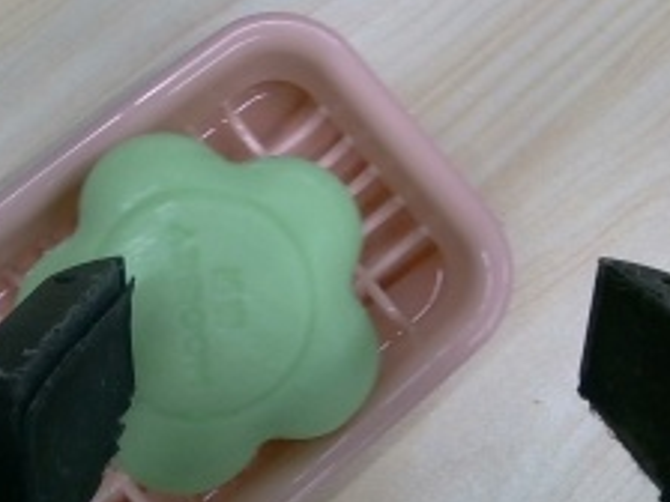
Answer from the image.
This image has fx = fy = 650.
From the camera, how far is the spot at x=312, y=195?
Approx. 114mm

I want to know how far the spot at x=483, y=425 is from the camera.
Approx. 162mm

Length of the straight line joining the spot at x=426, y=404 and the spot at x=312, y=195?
Approx. 72mm

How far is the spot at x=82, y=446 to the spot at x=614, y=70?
Approx. 163mm

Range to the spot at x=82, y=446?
Approx. 74mm

